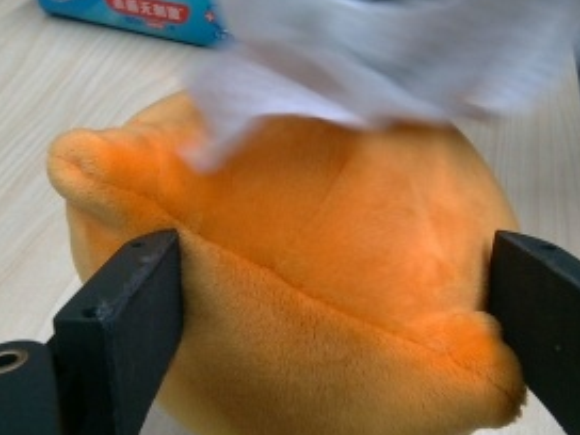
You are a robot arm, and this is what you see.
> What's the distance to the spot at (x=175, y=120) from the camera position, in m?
It's about 0.098 m away.
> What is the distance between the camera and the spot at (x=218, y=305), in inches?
Roughly 3.5 in from the viewpoint.
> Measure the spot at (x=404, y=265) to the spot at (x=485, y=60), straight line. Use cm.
Roughly 4.3 cm.
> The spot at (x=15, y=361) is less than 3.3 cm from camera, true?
no
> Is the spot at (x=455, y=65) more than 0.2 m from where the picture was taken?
no
